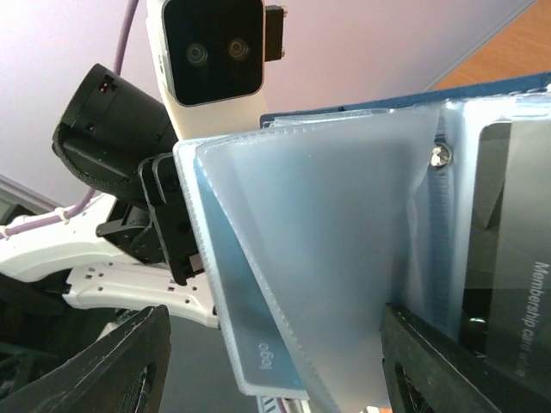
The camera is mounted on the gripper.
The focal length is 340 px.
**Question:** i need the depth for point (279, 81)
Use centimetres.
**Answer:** about 61.0 centimetres

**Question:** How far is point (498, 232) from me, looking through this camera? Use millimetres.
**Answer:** about 79 millimetres

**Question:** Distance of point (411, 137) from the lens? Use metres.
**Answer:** about 0.080 metres

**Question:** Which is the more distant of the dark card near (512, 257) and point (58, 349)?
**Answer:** point (58, 349)

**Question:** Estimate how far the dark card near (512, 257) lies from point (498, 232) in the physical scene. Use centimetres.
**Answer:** about 0.7 centimetres

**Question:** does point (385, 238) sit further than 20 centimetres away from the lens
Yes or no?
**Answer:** no

